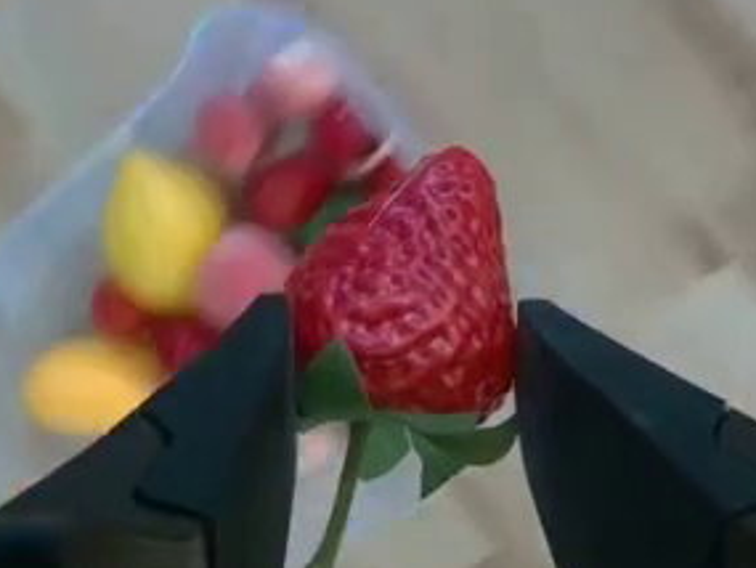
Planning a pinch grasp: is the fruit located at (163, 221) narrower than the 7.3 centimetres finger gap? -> Yes
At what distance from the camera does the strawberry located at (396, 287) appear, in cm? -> Roughly 10.9 centimetres
